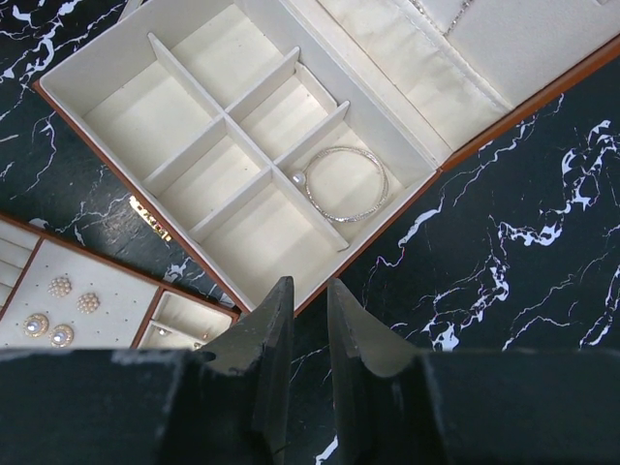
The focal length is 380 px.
the earring at column 37, row 324 left-right offset relative to the gripper: Left 19.2cm.
fingertip-to-marble at column 502, row 259 lateral offset: Right 17.4cm.
the marble at column 502, row 259 approach depth from the fingertips: 12.4cm.
